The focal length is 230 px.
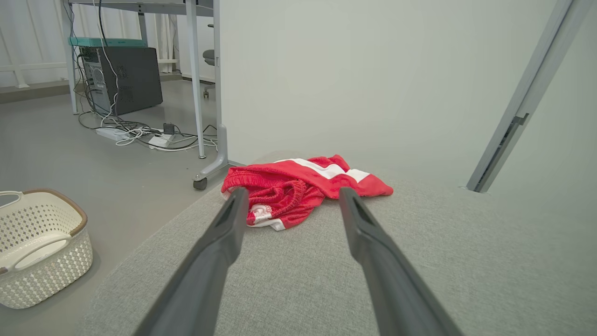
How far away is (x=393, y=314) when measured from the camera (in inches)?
2.23

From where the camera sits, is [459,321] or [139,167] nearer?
[459,321]

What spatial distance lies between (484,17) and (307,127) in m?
0.582

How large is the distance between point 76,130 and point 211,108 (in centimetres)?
93.1

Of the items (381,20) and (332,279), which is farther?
(381,20)

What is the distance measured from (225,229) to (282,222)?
19.8cm

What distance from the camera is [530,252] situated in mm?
283

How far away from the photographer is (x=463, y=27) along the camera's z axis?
1.901 ft

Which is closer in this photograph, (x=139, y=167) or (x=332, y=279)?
(x=332, y=279)

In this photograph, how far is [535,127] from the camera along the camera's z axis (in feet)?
2.001

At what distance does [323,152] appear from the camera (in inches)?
34.55

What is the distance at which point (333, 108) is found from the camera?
0.794 m

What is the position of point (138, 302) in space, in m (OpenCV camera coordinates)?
(-0.141, 0.109, 0.197)

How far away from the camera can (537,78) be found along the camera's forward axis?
0.568 m

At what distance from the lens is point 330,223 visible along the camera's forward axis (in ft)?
0.971

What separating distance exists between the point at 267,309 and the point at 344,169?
24.8 centimetres

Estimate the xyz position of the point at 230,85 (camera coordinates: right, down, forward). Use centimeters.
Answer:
(-26.7, -37.4, 89.8)
